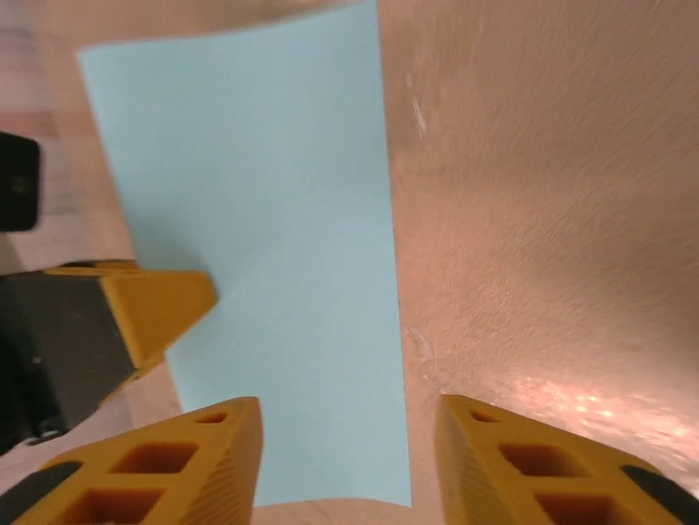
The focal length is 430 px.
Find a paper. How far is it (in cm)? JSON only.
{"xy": [244, 137], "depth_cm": 16.9}
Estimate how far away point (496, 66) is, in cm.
11.3
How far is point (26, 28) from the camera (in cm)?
53.4
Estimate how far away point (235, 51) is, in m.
0.166
